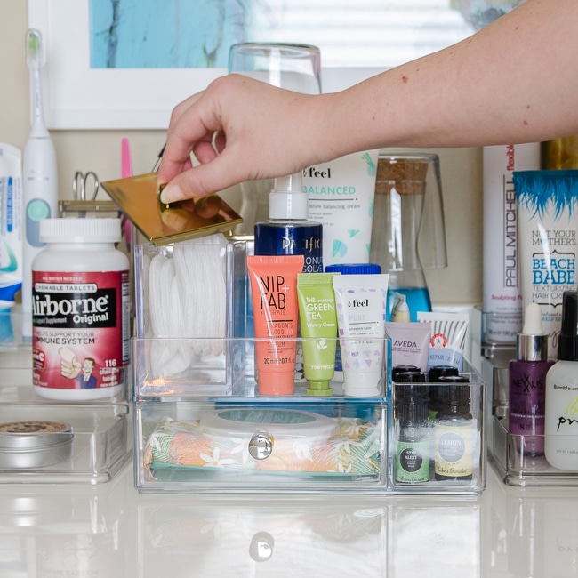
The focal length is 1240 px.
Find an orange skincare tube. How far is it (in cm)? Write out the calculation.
Pixel: (276, 319)
Opposite edges: (274, 257), (276, 394)
Size in the image = sqrt((276 - 274)^2 + (394 - 257)^2) = 137 px
Actual size: about 9.5 cm
Depth = focal length * actual size / size in the image = 1240 * 9.5 / 137 = 86.0 cm
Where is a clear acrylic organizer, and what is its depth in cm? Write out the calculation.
Pixel: (277, 434)
Opposite edges: (136, 421), (485, 453)
Size in the image = sqrt((485 - 136)^2 + (453 - 421)^2) = 350 px
Actual size: about 24.1 cm
Depth = focal length * actual size / size in the image = 1240 * 24.1 / 350 = 85.4 cm
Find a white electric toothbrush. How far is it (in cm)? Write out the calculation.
Pixel: (36, 178)
Opposite edges: (30, 338), (38, 31)
Size in the image = sqrt((38 - 30)^2 + (338 - 31)^2) = 307 px
Actual size: about 25.9 cm
Depth = focal length * actual size / size in the image = 1240 * 25.9 / 307 = 104.6 cm
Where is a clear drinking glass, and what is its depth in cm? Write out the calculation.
Pixel: (280, 76)
Opposite edges: (248, 234), (282, 44)
Size in the image = sqrt((282 - 248)^2 + (234 - 44)^2) = 193 px
Actual size: about 15.7 cm
Depth = focal length * actual size / size in the image = 1240 * 15.7 / 193 = 100.9 cm
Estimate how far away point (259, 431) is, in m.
0.847
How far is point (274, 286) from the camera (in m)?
0.856
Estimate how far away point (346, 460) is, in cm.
84.5
